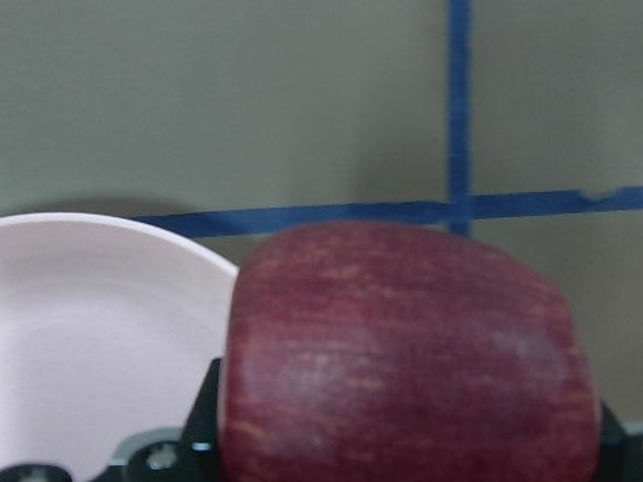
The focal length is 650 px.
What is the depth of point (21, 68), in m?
0.240
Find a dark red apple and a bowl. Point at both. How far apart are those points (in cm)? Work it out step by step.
Dark red apple: pixel (408, 407), depth ~ 10.7 cm
Bowl: pixel (49, 337), depth ~ 24.5 cm
Difference across the image ~ 12.1 cm
Depth difference = 24.5 - 10.7 = 13.8 cm
Distance = sqrt(difference across the image**2 + depth difference**2) = sqrt(12.1**2 + 13.8**2) = 18.4 cm
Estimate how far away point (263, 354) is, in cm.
11.2
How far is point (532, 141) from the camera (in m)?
0.270
